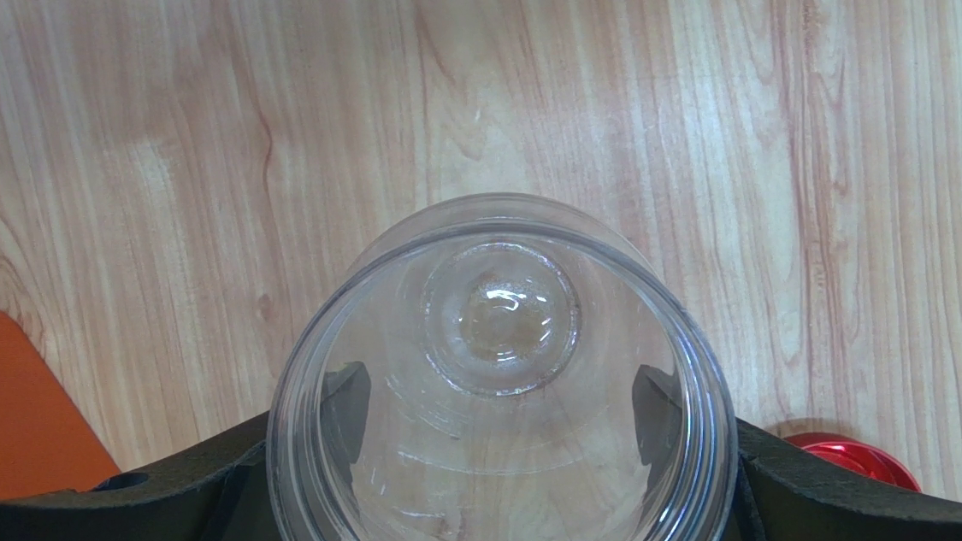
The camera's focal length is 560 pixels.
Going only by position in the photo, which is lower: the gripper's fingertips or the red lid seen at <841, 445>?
The red lid seen at <841, 445>

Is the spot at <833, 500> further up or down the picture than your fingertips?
Down

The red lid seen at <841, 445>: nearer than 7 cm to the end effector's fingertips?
No

